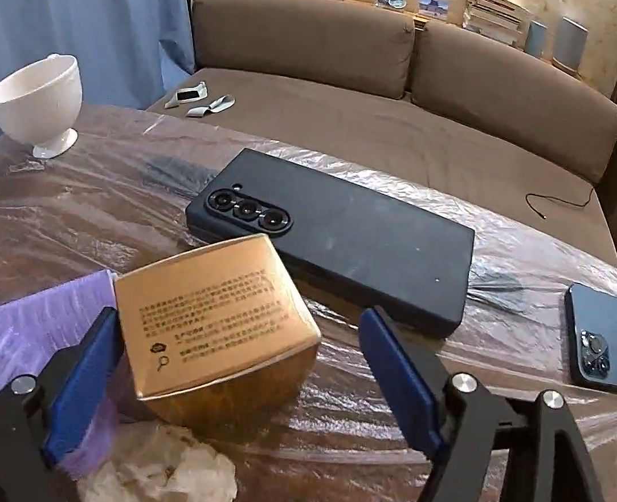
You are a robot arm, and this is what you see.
Which lies at a shorter distance from the camera: the point at (189, 274) or the point at (491, 221)?

point at (189, 274)

Check if the point at (354, 336) is closer to camera than the point at (234, 429).

Nope.

Need the camera-distance difference: the point at (499, 3) minus the point at (420, 254). Use centimetres. Roughly is fine.

81

